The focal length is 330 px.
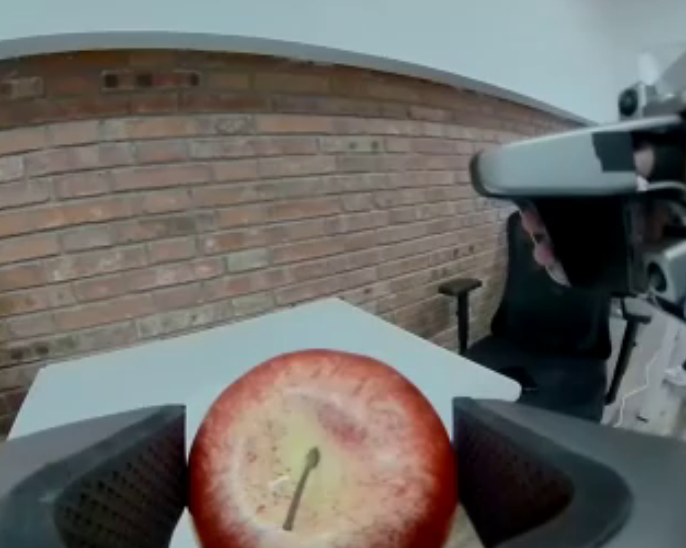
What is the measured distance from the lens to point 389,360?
23.46 inches

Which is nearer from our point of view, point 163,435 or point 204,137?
point 163,435

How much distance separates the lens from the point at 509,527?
0.245ft

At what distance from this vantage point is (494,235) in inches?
56.06

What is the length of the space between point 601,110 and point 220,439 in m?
2.811

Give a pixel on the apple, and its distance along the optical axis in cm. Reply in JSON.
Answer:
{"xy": [323, 478], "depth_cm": 8.1}

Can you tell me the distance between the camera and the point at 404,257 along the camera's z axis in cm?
111.3

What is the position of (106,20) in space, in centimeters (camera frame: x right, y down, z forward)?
(-42.5, -45.7, 42.0)

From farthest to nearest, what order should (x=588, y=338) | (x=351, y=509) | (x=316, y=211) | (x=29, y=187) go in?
(x=588, y=338), (x=316, y=211), (x=29, y=187), (x=351, y=509)

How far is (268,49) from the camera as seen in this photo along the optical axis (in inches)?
26.05

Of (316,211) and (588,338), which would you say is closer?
(316,211)

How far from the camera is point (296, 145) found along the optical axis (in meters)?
0.829

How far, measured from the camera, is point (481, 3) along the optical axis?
0.972m

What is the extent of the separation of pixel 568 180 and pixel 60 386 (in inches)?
31.43

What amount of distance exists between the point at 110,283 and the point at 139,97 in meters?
0.417

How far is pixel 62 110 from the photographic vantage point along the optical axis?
50.8 centimetres

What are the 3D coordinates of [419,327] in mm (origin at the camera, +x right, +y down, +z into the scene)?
(288, 203, 1226)

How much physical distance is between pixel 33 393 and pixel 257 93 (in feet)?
2.729
